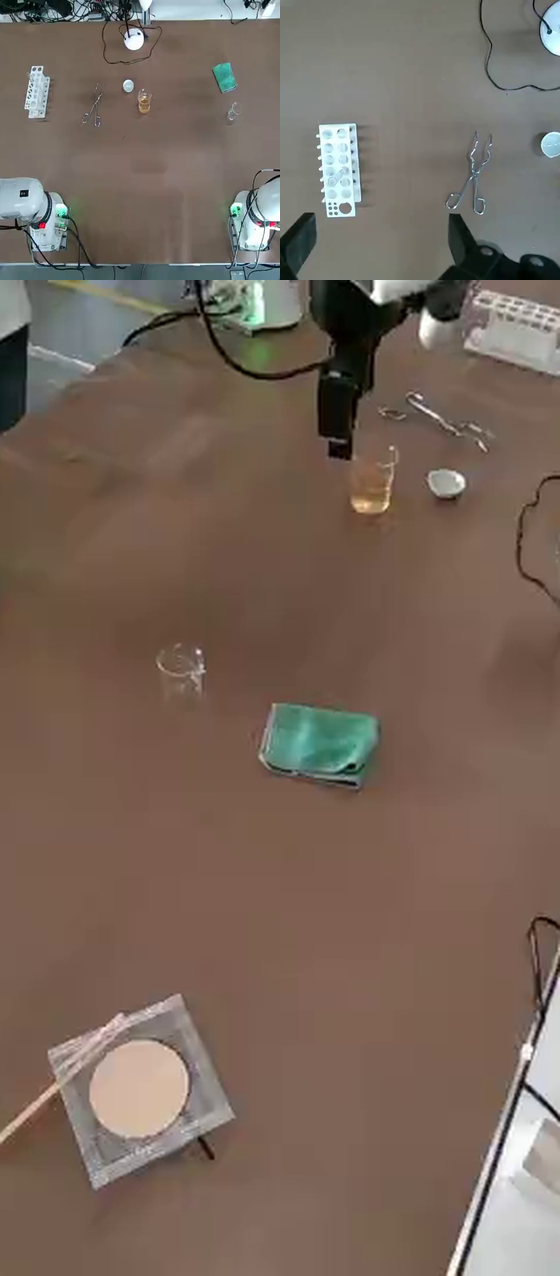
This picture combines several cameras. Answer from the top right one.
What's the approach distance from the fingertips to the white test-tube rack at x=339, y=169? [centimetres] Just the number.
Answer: 37.2
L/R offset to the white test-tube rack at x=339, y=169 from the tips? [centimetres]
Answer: 13.1 to the left
